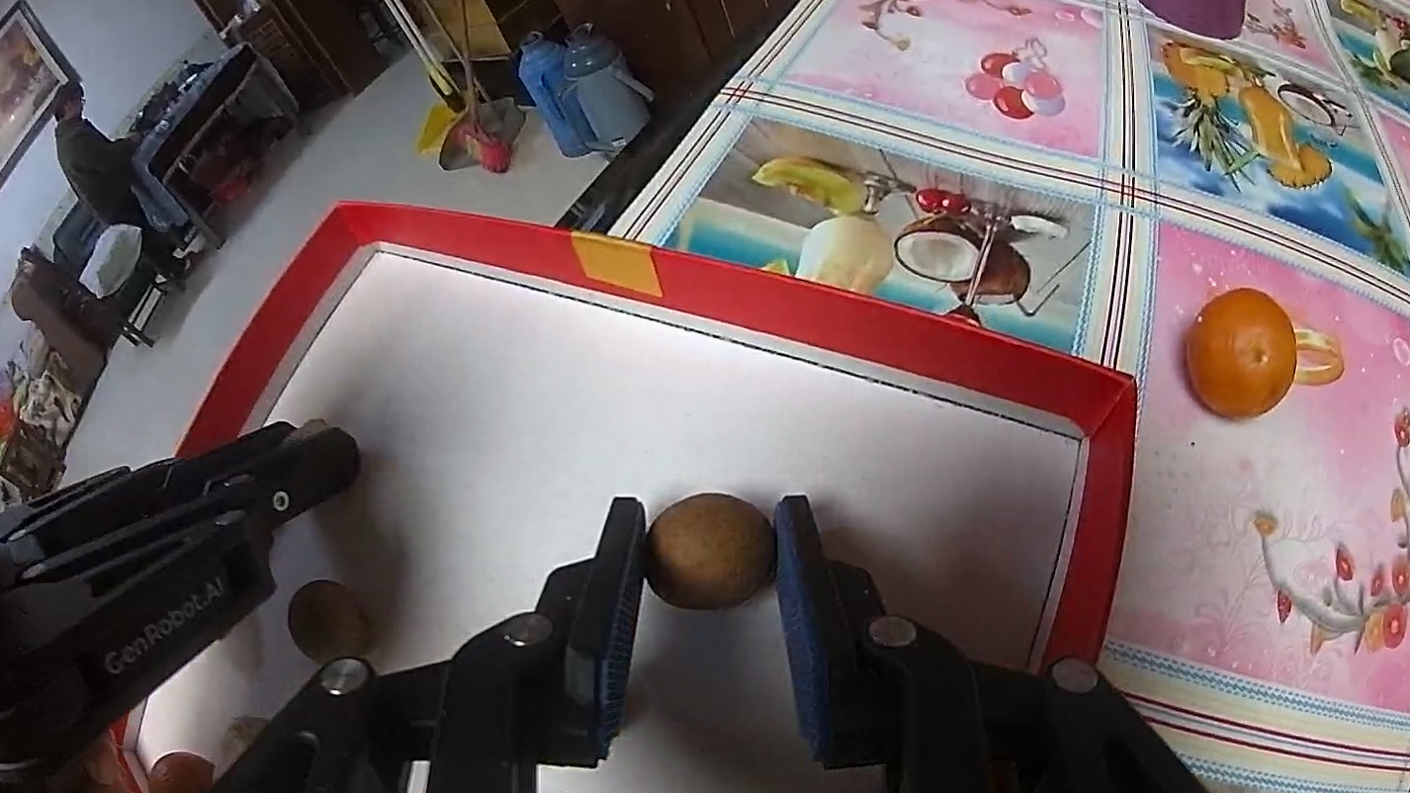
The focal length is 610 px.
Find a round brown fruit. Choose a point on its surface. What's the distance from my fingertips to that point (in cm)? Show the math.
Where the fingertips would meet: at (709, 533), depth ≈ 12.9 cm
Round brown fruit: at (709, 545), depth ≈ 10.9 cm
Ahead = object depth - fingertip depth = 10.9 - 12.9 = -2.0 cm
Right of the fingertips ≈ 0.0 cm
Down from the fingertips ≈ -0.3 cm
Total distance = sqrt(ahead^2 + right^2 + down^2) = sqrt((-2.0)^2 + 0.0^2 + (-0.3)^2) = 2.0 cm
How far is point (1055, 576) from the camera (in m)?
0.105
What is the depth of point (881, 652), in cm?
7.0
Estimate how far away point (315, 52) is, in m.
2.576
